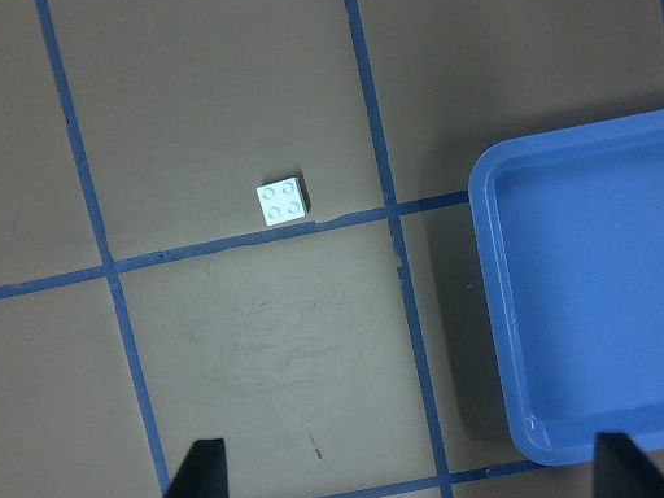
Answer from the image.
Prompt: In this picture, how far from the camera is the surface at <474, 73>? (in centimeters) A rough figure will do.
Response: approximately 47 centimeters

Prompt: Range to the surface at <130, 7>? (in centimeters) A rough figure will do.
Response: approximately 48 centimeters

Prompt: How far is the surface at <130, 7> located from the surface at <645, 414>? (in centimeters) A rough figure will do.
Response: approximately 54 centimeters

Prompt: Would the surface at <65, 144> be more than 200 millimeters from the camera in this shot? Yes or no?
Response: yes

